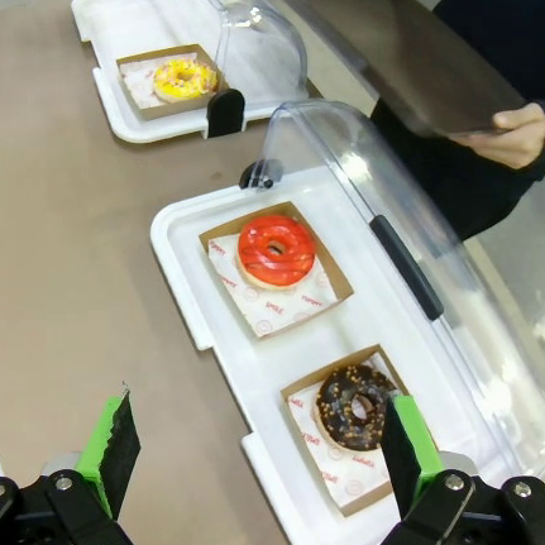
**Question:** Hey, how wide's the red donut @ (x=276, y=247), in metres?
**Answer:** about 0.089 m

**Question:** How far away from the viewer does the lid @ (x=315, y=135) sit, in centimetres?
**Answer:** about 41.0 cm

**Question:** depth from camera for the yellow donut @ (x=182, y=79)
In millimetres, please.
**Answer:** about 644 mm

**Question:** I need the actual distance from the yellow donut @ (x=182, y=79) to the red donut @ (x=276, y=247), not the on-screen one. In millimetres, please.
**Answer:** about 320 mm

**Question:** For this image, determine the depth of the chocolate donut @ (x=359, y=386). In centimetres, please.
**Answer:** about 45.5 cm

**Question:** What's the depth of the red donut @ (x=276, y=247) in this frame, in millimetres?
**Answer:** about 523 mm

